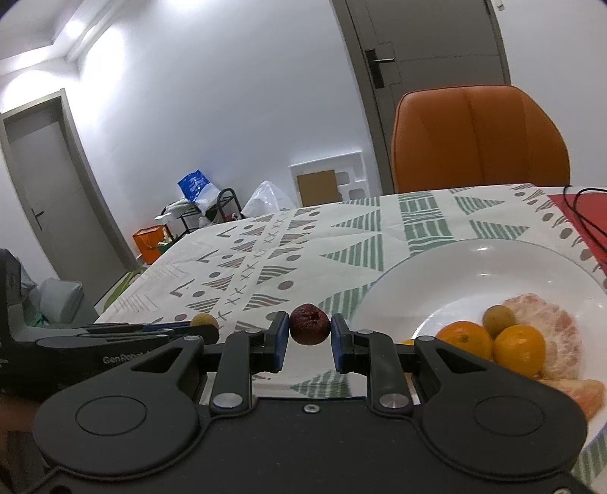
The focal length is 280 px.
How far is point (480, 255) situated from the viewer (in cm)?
21.5

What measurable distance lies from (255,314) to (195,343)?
20.2 centimetres

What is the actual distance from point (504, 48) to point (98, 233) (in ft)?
11.32

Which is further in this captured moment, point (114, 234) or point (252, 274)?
point (114, 234)

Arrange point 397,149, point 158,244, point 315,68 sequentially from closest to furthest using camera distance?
point 397,149
point 315,68
point 158,244

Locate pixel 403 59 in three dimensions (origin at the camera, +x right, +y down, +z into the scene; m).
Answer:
(0.486, -1.018, 1.199)

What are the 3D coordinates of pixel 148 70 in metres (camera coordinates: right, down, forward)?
(-1.211, -1.340, 1.531)

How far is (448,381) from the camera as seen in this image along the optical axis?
60 millimetres

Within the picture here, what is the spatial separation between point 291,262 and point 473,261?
0.21 metres

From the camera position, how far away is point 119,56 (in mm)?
1480

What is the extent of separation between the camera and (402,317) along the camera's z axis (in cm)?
20.8

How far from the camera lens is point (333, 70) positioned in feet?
4.39

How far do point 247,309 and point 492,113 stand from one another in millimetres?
690

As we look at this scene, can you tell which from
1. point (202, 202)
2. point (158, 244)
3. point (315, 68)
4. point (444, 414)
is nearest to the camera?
point (444, 414)

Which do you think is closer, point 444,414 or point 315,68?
point 444,414

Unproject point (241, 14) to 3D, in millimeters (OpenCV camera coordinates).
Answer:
(-426, -1425, 1229)

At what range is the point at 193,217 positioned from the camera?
78.12 inches

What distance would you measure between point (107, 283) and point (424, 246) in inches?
112.16

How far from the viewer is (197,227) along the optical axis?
2.04 m

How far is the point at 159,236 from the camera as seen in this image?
2.18 metres

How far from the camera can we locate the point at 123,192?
223.3 cm

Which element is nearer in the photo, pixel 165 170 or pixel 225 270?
pixel 225 270

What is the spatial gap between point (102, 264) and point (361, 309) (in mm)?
2839
